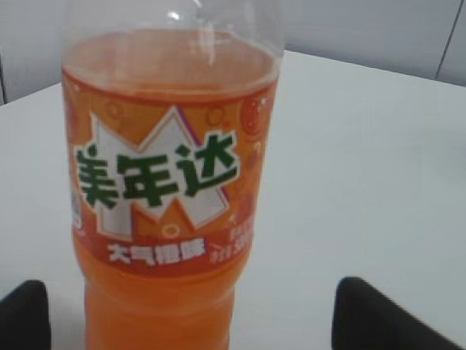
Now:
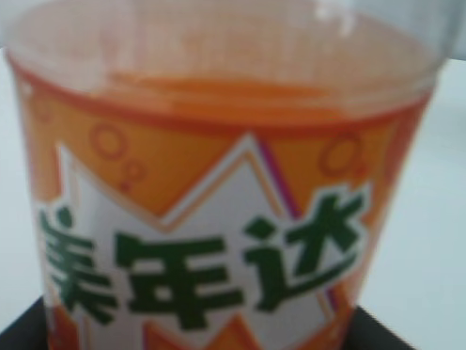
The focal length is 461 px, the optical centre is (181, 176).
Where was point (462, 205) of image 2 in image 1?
out of view
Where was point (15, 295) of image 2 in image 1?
hidden
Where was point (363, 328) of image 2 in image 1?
on the gripper
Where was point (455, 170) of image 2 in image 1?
out of view
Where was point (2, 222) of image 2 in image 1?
hidden
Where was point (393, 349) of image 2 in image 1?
on the gripper
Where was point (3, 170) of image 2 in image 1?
hidden
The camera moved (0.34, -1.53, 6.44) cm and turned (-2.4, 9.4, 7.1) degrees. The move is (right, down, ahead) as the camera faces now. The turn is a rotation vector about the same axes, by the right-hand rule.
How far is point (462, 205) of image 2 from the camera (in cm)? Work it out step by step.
In image 1: out of view, so can't triangulate
Depth ≈ 27.5 cm
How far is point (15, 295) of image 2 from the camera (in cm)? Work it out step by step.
In image 1: hidden, so can't triangulate
Depth ≈ 21.2 cm
